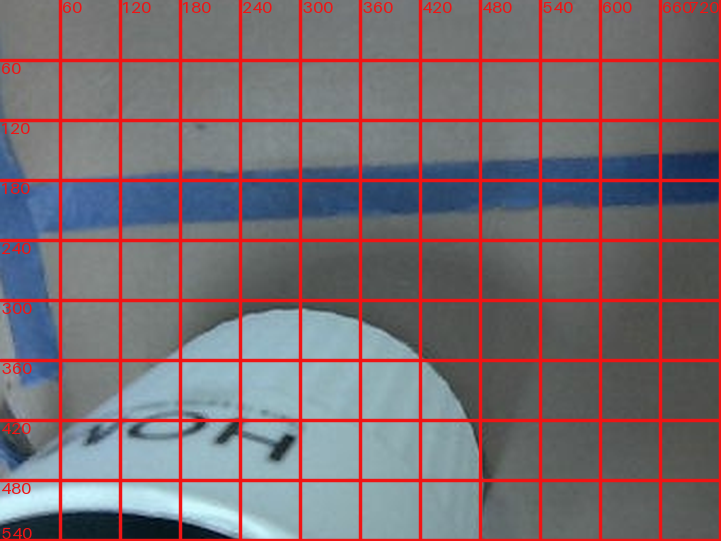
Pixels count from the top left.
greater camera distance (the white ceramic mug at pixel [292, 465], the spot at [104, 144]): the spot at [104, 144]
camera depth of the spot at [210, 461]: 12 cm
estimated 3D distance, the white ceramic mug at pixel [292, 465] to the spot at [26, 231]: 11 cm
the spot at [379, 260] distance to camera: 20 cm
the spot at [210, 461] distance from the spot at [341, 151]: 9 cm
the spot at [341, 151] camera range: 20 cm
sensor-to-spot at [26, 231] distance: 21 cm
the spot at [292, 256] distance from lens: 20 cm
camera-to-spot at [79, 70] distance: 20 cm
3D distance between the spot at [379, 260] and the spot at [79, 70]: 7 cm
